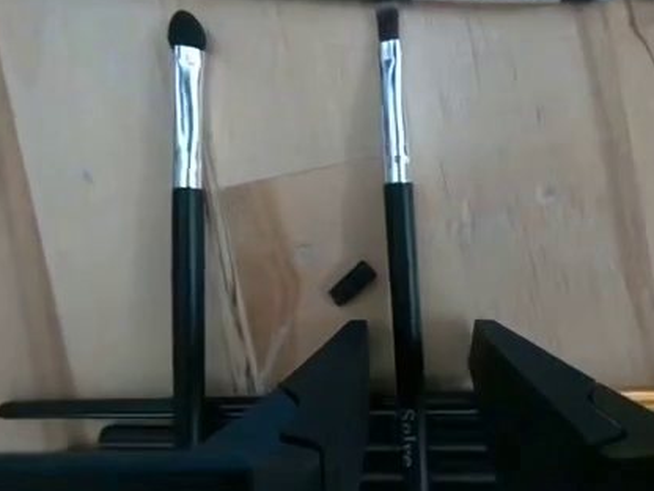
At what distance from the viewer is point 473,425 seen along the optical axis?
0.340 ft

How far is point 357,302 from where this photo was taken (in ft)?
0.362

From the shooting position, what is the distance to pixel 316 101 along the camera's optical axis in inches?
4.33

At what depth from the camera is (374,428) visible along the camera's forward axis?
107 millimetres

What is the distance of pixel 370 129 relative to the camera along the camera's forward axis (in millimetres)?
108

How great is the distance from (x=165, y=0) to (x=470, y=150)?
0.074 meters

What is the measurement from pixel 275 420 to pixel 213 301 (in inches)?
2.24

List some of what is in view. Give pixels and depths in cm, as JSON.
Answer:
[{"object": "paintbrushes", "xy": [396, 203], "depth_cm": 10.3}]

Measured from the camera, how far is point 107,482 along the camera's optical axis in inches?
1.40

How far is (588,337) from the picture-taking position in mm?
102

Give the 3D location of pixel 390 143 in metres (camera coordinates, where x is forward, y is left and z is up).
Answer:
(0.104, -0.013, 0.021)

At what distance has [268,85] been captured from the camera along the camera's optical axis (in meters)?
0.112

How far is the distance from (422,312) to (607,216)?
0.143ft

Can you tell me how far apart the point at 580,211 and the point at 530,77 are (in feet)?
0.097

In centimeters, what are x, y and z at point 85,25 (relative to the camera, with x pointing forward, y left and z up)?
(11.9, 5.3, 4.9)
